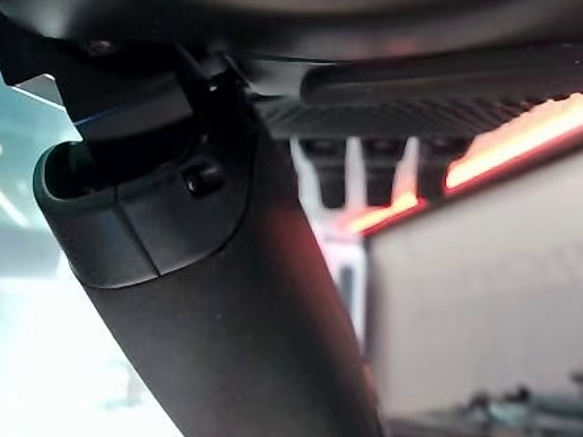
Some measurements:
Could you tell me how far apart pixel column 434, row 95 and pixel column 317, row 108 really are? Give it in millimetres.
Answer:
Roughly 19 mm in a straight line.
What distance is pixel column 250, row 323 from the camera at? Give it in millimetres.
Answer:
Maybe 73 mm.
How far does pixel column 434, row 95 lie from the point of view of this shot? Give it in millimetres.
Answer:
That's 64 mm.
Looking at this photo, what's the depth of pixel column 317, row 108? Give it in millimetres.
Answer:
Estimated at 70 mm.
